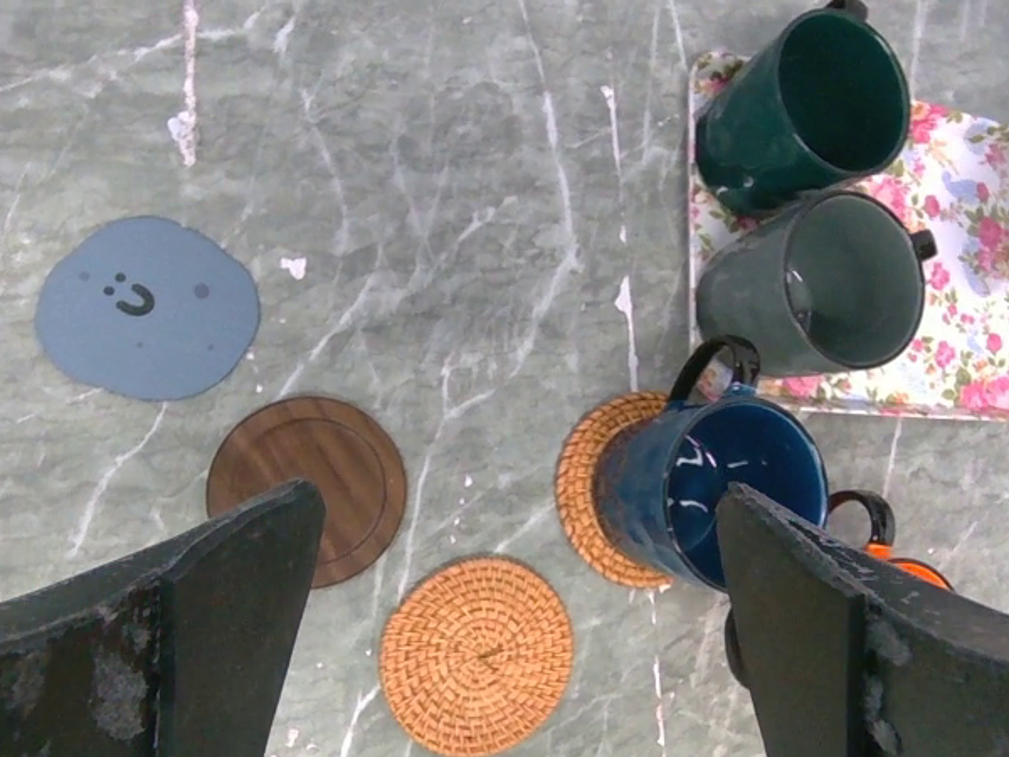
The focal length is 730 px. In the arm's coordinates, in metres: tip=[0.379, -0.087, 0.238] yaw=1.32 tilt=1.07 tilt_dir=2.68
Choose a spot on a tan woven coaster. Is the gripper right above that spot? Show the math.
Tan woven coaster: at (475, 655)
Spot straight below the gripper: (369, 502)
Error right in the picture ≈ 0.055 m
Error up in the picture ≈ -0.075 m
Picture right, in the arm's axes = (cos(yaw), sin(yaw)) = (cos(1.32), sin(1.32)) = (0.248, 0.969)
Picture up, in the arm's axes = (-sin(yaw), cos(yaw)) = (-0.969, 0.248)
Move = error right × picture right + error up × picture up = 0.055 × (0.248, 0.969) + (-0.075) × (-0.969, 0.248) = (0.086, 0.035) m
New position = tip + move = (0.379, -0.087) + (0.086, 0.035) = (0.465, -0.052) m
Length of the move = √(0.086² + 0.035²) = 0.093 m
Lined up (within 0.02 m)? 0.093 ≥ 0.02, so no
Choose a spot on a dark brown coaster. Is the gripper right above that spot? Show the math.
Dark brown coaster: at (311, 438)
Spot straight below the gripper: (369, 502)
Error right in the picture ≈ -0.028 m
Error up in the picture ≈ 0.029 m
Picture right, in the arm's axes = (cos(yaw), sin(yaw)) = (cos(1.32), sin(1.32)) = (0.248, 0.969)
Picture up, in the arm's axes = (-sin(yaw), cos(yaw)) = (-0.969, 0.248)
Move = error right × picture right + error up × picture up = -0.028 × (0.248, 0.969) + 0.029 × (-0.969, 0.248) = (-0.035, -0.020) m
New position = tip + move = (0.379, -0.087) + (-0.035, -0.020) = (0.344, -0.107) m
Length of the move = √((-0.035)² + (-0.020)²) = 0.040 m
Lined up (within 0.02 m)? 0.040 ≥ 0.02, so no
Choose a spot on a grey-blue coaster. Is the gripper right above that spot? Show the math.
Grey-blue coaster: at (147, 307)
Spot straight below the gripper: (369, 502)
Error right in the picture ≈ -0.103 m
Error up in the picture ≈ 0.085 m
Picture right, in the arm's axes = (cos(yaw), sin(yaw)) = (cos(1.32), sin(1.32)) = (0.248, 0.969)
Picture up, in the arm's axes = (-sin(yaw), cos(yaw)) = (-0.969, 0.248)
Move = error right × picture right + error up × picture up = -0.103 × (0.248, 0.969) + 0.085 × (-0.969, 0.248) = (-0.108, -0.079) m
New position = tip + move = (0.379, -0.087) + (-0.108, -0.079) = (0.271, -0.166) m
Length of the move = √((-0.108)² + (-0.079)²) = 0.134 m
Lined up (within 0.02 m)? 0.134 ≥ 0.02, so no
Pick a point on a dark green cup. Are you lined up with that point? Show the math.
Dark green cup: at (816, 93)
Spot straight below the gripper: (369, 502)
Error right in the picture ≈ 0.231 m
Error up in the picture ≈ 0.236 m
Picture right, in the arm's axes = (cos(yaw), sin(yaw)) = (cos(1.32), sin(1.32)) = (0.248, 0.969)
Picture up, in the arm's axes = (-sin(yaw), cos(yaw)) = (-0.969, 0.248)
Move = error right × picture right + error up × picture up = 0.231 × (0.248, 0.969) + 0.236 × (-0.969, 0.248) = (-0.171, 0.282) m
New position = tip + move = (0.379, -0.087) + (-0.171, 0.282) = (0.208, 0.195) m
Length of the move = √((-0.171)² + 0.282²) = 0.330 m
Lined up (within 0.02 m)? 0.330 ≥ 0.02, so no
